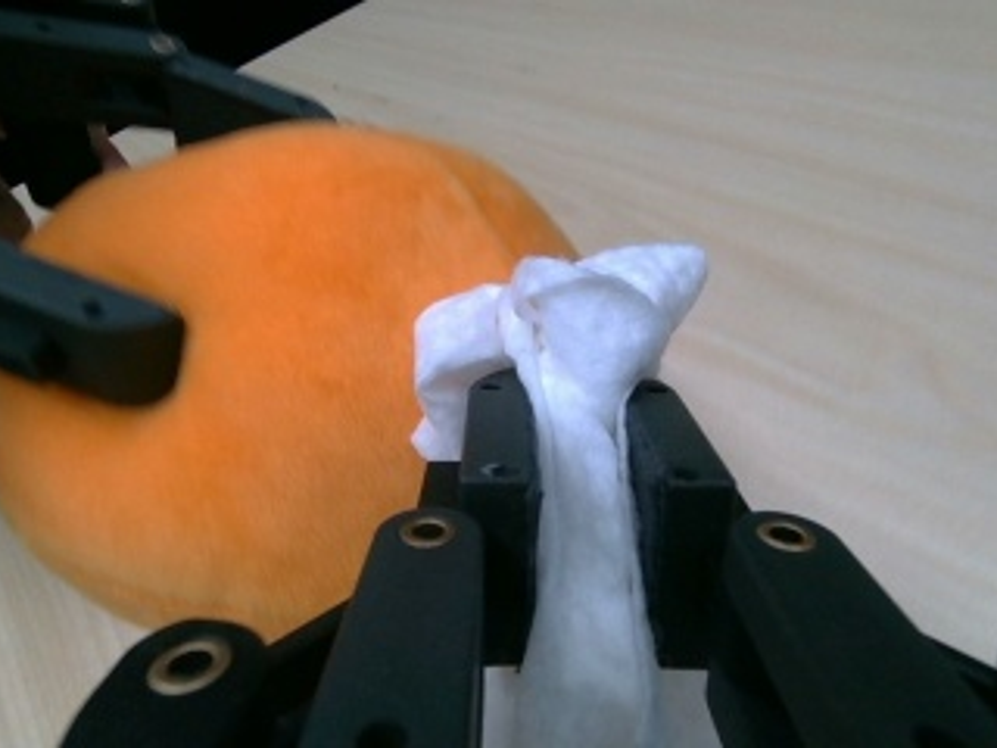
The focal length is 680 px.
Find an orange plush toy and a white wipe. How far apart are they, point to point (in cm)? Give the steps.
Orange plush toy: pixel (204, 503), depth ~ 11.3 cm
White wipe: pixel (574, 325), depth ~ 9.4 cm
Offset in the image plane ~ 6.6 cm
Depth offset = 11.3 - 9.4 = 1.9 cm
Distance = sqrt(offset in the image plane**2 + depth offset**2) = sqrt(6.6**2 + 1.9**2) = 6.9 cm
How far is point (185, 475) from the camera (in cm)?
11.4
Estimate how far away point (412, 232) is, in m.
0.124
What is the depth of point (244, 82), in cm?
15.3
